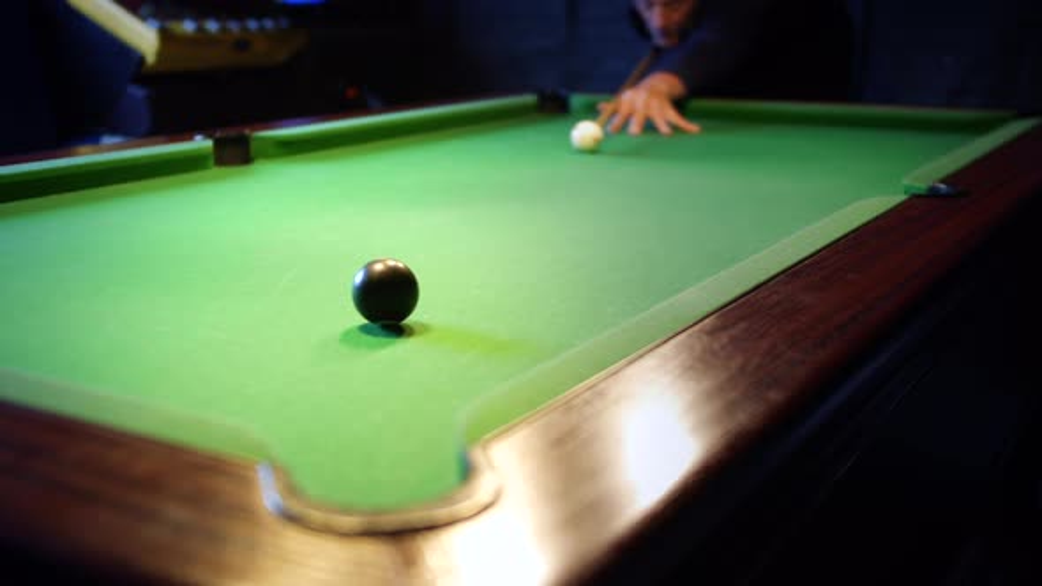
| the black eight ball at [385, 292] width, estimated | 5 centimetres |
| the black eight ball at [385, 292] depth | 92 centimetres |
